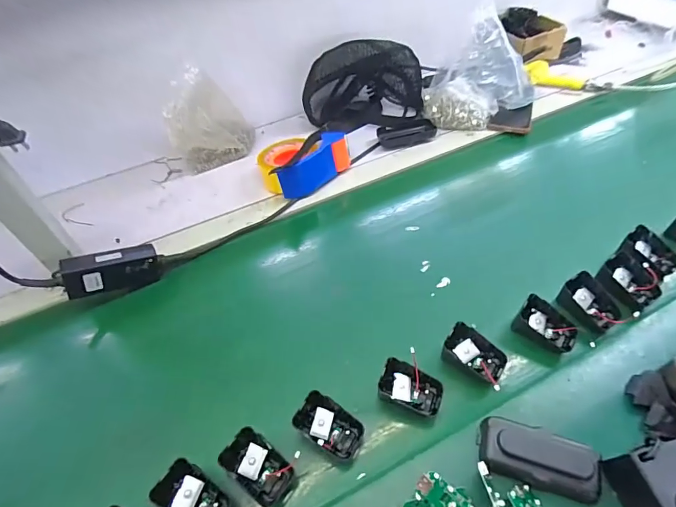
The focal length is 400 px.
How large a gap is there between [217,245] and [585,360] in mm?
535

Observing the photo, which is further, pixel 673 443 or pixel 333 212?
pixel 333 212

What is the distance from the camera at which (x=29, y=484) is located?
682mm

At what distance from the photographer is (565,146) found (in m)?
0.699

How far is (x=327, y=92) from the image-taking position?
2.634ft

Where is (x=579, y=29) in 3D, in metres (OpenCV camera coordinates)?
(0.659, -0.611, 1.080)

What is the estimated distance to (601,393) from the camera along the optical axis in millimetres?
432

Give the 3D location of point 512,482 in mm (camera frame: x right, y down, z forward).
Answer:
(165, 217, 374)

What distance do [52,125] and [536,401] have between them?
2.271 feet

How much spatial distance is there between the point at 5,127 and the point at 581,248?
79.8 cm

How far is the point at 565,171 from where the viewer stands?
680 mm

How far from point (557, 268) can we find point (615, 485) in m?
0.361

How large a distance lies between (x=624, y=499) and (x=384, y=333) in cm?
47.2

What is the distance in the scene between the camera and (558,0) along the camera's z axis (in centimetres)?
136.0

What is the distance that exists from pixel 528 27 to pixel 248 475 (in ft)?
3.429

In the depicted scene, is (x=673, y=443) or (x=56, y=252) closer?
(x=673, y=443)

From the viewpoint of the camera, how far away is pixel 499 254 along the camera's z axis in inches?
26.86

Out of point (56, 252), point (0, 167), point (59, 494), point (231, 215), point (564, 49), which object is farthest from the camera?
point (564, 49)

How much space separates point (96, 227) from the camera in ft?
2.132

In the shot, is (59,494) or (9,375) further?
(59,494)

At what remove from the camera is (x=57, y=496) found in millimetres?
726

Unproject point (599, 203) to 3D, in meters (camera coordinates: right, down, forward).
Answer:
(0.424, -0.081, 0.641)

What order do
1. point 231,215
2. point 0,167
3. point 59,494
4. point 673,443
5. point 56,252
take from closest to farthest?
point 673,443 → point 0,167 → point 56,252 → point 231,215 → point 59,494
